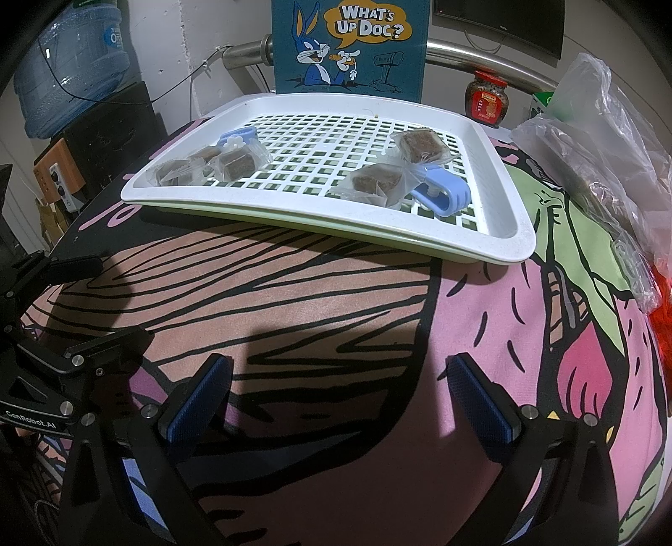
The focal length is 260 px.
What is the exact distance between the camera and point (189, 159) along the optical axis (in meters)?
0.169

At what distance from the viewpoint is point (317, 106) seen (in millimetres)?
284

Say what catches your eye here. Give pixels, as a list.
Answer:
- cartoon rabbit sign (349, 46)

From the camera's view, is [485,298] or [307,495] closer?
[307,495]

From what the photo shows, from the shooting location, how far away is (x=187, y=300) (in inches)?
5.32

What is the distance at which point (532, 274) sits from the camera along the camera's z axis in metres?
0.143

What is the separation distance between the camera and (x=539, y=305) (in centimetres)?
12.8

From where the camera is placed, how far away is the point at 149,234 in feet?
0.565

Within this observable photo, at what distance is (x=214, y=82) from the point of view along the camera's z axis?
391 mm

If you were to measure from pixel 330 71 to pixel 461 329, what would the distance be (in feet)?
1.450

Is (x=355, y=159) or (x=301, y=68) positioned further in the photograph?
(x=301, y=68)

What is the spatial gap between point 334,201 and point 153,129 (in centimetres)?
54.3

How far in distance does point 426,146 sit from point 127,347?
0.221 metres

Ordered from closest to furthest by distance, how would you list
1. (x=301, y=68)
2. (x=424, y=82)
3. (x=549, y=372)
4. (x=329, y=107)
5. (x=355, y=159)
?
(x=549, y=372)
(x=355, y=159)
(x=329, y=107)
(x=301, y=68)
(x=424, y=82)

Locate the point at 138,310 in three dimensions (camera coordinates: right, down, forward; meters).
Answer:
(-0.129, 0.019, 0.130)

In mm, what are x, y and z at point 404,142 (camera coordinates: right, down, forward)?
(46, -97, 157)

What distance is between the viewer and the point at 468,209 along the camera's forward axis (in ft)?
0.543

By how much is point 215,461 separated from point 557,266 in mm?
251
